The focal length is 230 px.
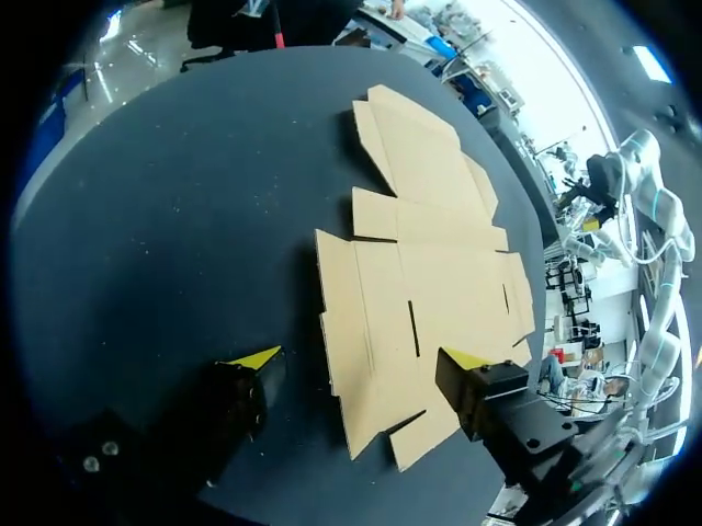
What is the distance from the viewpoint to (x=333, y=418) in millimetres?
124

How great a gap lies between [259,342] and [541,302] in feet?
1.787

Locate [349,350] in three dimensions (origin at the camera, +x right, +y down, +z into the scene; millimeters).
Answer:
(-7, 48, 135)

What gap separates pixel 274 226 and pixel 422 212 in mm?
140

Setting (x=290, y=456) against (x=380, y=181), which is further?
(x=380, y=181)

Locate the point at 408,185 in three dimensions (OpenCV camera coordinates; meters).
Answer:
(0.047, -0.084, 0.214)

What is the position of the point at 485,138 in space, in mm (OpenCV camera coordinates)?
(342, -364, 492)

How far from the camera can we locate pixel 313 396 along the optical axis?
0.402ft

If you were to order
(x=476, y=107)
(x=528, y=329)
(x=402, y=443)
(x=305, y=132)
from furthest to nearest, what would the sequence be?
(x=476, y=107) > (x=528, y=329) > (x=305, y=132) > (x=402, y=443)

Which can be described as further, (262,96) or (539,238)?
(539,238)

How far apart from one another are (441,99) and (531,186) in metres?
0.838

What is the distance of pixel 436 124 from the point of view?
11.47 inches

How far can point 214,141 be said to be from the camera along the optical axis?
0.123m

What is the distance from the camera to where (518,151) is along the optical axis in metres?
0.844

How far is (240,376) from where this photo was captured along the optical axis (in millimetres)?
73

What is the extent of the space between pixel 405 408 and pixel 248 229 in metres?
0.167

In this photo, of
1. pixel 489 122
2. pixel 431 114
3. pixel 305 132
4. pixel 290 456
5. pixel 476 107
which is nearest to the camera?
pixel 290 456

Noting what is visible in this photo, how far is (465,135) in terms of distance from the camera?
38.9 cm

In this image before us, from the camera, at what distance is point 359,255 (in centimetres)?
16.3

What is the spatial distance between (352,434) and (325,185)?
0.175 m

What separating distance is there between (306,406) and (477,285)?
8.54 inches

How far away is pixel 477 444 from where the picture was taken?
7.42 inches

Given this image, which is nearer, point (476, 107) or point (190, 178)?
point (190, 178)
